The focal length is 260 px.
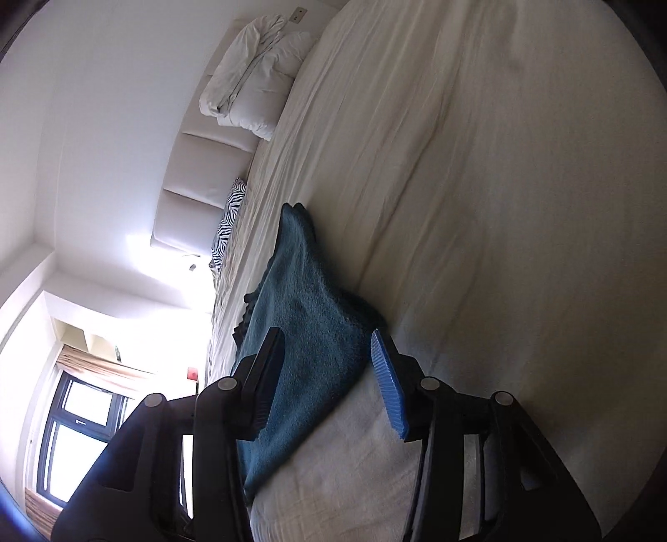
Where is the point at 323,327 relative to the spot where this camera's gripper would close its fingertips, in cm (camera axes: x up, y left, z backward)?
(0.2, 0.4, -2.6)

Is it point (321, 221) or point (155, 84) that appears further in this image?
point (155, 84)

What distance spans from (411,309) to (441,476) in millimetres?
78

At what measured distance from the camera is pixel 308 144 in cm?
34.7

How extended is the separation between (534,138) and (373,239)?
0.345 ft

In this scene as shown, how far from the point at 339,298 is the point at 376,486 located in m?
0.106

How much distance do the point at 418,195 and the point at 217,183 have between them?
168.0cm

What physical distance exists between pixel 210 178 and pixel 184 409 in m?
1.731

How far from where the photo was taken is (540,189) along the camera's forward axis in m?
0.064

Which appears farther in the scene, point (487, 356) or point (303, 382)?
point (303, 382)

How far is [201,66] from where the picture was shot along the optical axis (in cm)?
117.2

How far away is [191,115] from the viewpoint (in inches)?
50.14

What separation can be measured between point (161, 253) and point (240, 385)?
2158mm

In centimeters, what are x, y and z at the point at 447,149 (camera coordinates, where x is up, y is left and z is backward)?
(6.0, -5.9, -11.0)

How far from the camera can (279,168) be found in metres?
0.511

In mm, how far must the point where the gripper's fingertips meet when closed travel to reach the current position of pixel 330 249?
89

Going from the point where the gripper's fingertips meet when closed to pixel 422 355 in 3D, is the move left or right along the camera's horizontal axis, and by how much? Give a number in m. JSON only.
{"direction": "right", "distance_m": 0.037}

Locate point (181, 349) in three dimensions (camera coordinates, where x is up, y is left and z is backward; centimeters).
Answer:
(-71.8, 133.0, -199.8)

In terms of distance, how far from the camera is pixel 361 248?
161 mm

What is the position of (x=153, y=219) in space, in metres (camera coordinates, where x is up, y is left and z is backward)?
(0.379, 1.328, -1.619)

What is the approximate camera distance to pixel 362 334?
125 mm

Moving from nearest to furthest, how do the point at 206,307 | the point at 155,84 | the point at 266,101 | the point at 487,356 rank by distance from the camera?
the point at 487,356
the point at 266,101
the point at 155,84
the point at 206,307

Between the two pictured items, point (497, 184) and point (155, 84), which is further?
point (155, 84)

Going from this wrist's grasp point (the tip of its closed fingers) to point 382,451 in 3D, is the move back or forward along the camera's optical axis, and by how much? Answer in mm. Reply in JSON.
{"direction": "back", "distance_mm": 33}

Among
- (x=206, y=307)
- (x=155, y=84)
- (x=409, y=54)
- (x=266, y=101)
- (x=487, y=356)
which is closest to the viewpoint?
(x=487, y=356)

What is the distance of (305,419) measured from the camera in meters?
0.152

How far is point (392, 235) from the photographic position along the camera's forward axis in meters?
0.136
